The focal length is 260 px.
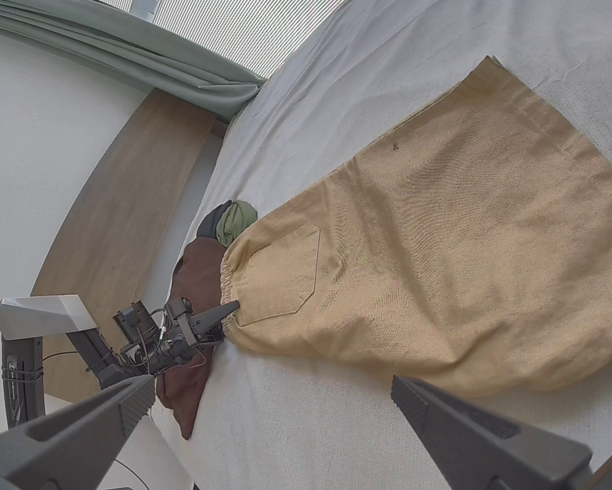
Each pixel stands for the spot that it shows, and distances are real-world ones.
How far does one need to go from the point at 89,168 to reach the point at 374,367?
124.2 centimetres

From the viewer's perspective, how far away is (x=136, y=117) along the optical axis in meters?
0.999

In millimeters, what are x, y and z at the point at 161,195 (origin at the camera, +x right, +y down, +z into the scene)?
(-622, -218, 988)

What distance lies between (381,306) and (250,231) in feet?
0.836

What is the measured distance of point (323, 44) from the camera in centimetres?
68.1

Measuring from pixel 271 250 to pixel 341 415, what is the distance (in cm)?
23.0

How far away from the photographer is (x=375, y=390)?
19.0cm

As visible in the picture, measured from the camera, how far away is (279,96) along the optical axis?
31.03 inches

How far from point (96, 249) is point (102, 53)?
0.981m

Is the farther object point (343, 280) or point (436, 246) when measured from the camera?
point (343, 280)

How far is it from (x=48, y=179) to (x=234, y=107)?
3.087 ft

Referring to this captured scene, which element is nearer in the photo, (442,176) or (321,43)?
(442,176)

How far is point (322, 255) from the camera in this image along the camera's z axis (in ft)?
0.921

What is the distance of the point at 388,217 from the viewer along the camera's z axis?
0.766 ft

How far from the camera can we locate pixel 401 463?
0.144 m

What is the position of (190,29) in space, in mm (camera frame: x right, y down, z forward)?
(-504, -1019, 903)

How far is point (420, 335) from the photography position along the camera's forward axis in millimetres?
161

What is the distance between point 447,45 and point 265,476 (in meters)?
0.566

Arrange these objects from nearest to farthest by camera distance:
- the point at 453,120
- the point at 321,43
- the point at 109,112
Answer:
the point at 453,120 → the point at 321,43 → the point at 109,112

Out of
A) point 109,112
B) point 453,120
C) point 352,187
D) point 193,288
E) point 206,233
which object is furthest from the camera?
point 109,112

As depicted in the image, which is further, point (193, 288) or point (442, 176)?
point (193, 288)

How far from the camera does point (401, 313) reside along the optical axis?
18.1 centimetres

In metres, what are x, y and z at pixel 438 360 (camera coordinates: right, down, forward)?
(0.081, 0.068, 0.138)
